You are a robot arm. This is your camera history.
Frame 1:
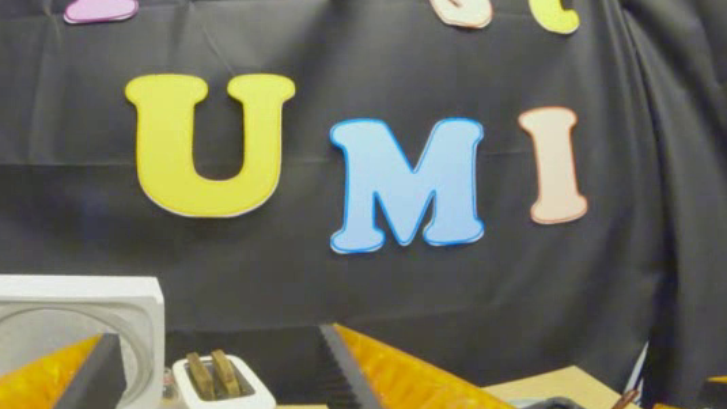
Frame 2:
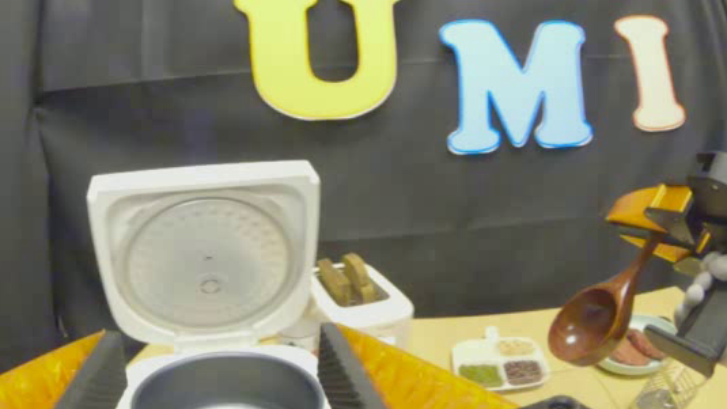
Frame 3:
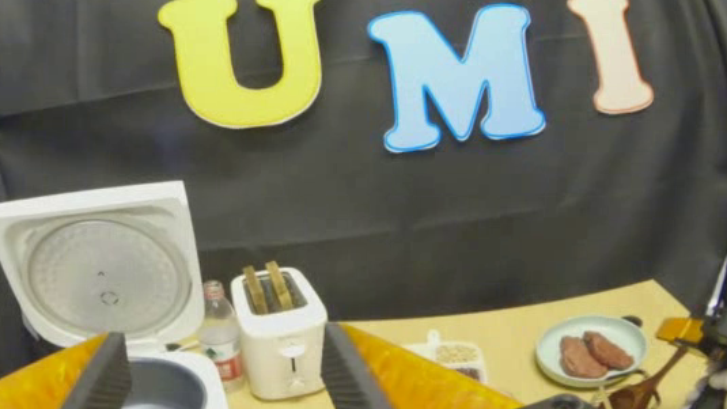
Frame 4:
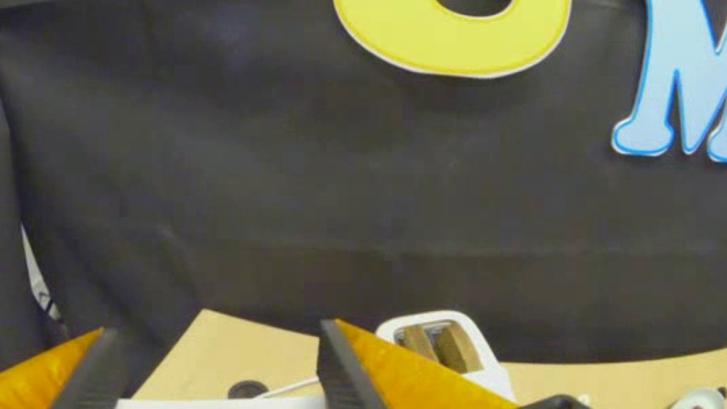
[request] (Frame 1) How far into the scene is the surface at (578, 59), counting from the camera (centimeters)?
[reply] 112.5
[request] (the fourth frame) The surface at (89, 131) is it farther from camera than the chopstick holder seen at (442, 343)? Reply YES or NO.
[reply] YES
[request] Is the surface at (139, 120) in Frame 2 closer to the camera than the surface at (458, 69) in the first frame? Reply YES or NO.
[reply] YES
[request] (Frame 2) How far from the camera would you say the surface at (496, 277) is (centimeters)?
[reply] 103.6
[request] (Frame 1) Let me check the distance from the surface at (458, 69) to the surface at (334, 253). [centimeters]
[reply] 57.6
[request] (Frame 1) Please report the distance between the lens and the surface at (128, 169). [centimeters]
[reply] 82.1
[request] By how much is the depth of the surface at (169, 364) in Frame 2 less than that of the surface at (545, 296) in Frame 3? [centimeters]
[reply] 54.9
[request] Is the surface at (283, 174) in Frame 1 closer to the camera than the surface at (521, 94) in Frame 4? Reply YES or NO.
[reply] NO
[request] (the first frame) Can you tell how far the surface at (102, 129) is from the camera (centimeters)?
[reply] 80.4
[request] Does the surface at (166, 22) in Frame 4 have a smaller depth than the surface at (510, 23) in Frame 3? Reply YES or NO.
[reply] YES
